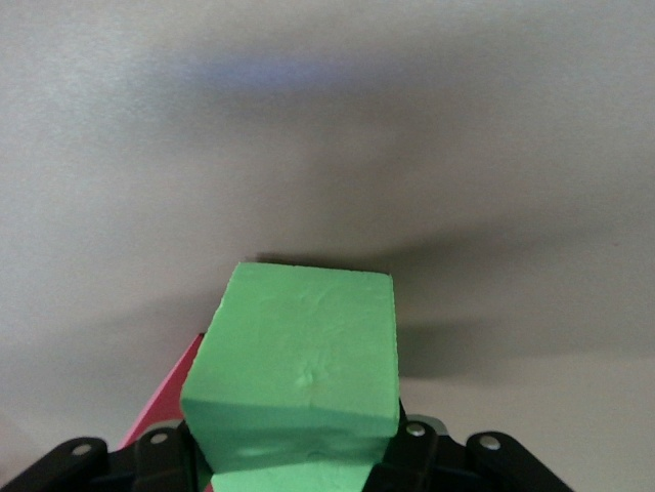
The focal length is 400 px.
the spot at pixel 322,83 distance from viewpoint ... 0.116 metres
estimated depth of the spot at pixel 536,295 ... 0.140 metres
the spot at pixel 322,83 to the spot at pixel 269,32 dist ... 0.020 metres
estimated depth of the spot at pixel 460,45 ... 0.104 metres
